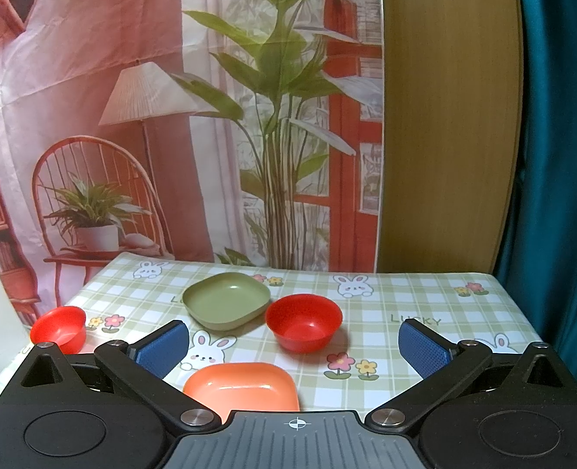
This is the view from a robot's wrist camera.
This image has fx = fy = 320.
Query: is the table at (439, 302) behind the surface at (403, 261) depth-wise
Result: no
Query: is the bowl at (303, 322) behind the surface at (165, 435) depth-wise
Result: yes
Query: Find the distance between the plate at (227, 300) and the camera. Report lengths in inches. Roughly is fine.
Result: That's 24 inches.
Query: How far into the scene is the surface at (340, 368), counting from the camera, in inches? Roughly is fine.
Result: About 18 inches from the camera.
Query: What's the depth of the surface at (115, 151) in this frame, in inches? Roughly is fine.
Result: Its depth is about 27 inches.
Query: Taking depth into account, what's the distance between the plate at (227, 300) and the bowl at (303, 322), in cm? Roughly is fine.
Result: Roughly 17 centimeters.
